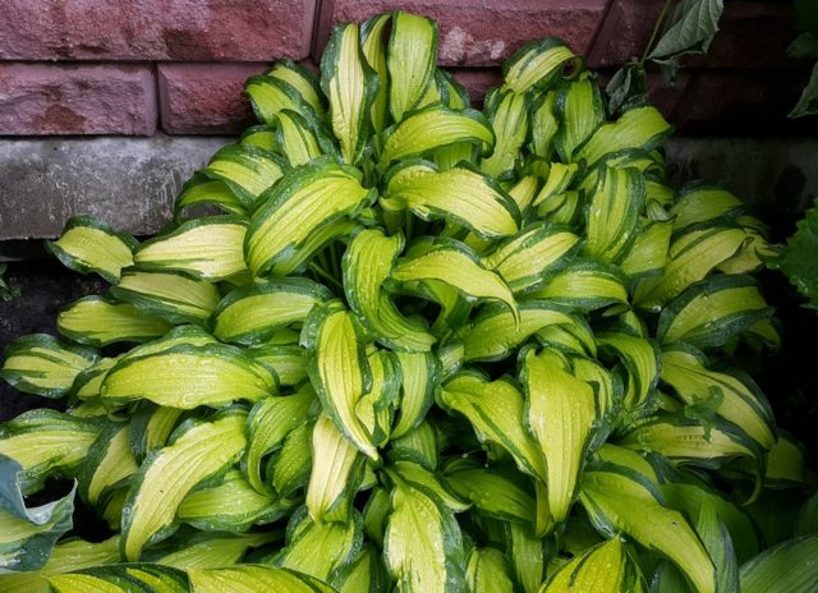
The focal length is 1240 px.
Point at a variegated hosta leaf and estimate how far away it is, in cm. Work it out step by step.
Location: (189, 377)
Opposite edges: (102, 381), (275, 376)
Size in pixels = √((275 - 102)² + (381 - 376)²) = 173 px
Real size ≈ 14.0 cm
Depth = focal length × real size / size in pixels = 1240 × 14.0 / 173 = 100.3 cm
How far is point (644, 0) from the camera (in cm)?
124.4
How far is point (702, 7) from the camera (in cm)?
115.5
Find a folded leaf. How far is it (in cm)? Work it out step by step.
Location: (177, 478)
Opposite edges: (120, 547), (237, 413)
Size in pixels = √((237 - 120)² + (547 - 413)²) = 178 px
Real size ≈ 14.0 cm
Depth = focal length × real size / size in pixels = 1240 × 14.0 / 178 = 97.5 cm
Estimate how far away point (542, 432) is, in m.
0.972
